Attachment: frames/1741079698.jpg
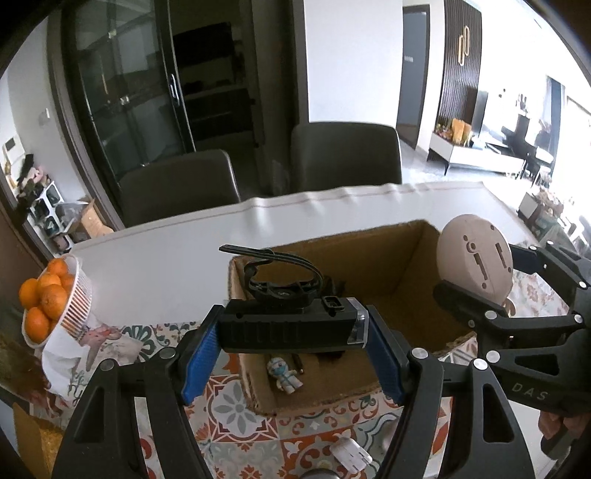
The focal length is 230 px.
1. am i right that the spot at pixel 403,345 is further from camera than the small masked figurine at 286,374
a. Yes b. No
b. No
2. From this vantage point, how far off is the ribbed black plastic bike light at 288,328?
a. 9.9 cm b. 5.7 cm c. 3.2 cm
a. 9.9 cm
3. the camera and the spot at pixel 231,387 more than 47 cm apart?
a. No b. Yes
a. No
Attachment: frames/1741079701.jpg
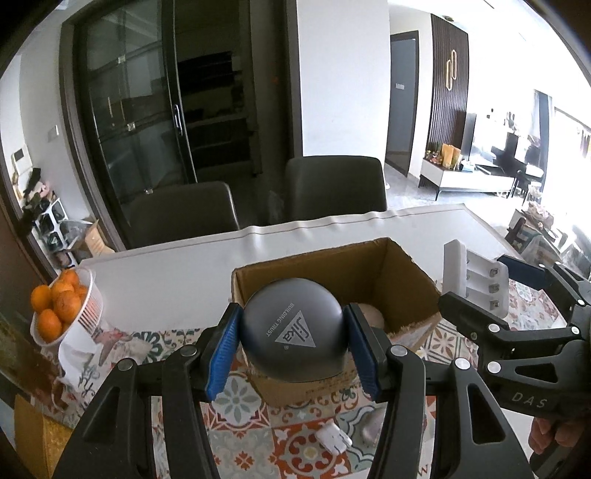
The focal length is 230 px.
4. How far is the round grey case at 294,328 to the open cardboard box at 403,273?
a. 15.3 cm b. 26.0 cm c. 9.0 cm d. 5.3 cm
b. 26.0 cm
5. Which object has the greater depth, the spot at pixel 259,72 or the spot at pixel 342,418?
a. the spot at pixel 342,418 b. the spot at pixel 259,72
b. the spot at pixel 259,72
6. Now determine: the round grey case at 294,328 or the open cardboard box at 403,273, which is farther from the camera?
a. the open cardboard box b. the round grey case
a. the open cardboard box
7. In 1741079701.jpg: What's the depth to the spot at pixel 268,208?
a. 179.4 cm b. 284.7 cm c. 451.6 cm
a. 179.4 cm
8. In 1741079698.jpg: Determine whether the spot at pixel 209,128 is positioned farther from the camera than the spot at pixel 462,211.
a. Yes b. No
a. Yes
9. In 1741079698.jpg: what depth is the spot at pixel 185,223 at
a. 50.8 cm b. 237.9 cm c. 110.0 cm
a. 50.8 cm
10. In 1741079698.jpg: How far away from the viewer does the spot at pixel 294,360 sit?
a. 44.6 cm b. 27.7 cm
b. 27.7 cm
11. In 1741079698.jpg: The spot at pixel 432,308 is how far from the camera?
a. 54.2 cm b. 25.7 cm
b. 25.7 cm
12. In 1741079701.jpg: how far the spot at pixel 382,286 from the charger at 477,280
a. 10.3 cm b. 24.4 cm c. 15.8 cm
b. 24.4 cm
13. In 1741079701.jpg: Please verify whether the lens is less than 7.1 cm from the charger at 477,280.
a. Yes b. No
b. No
